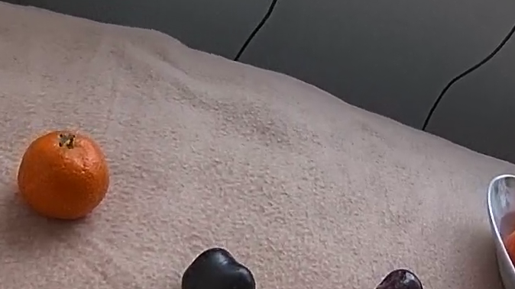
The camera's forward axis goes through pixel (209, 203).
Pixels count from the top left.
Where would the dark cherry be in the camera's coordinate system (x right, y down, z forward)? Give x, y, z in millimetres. 5, 31, 169
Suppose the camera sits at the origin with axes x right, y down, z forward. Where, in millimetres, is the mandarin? -53, -9, 172
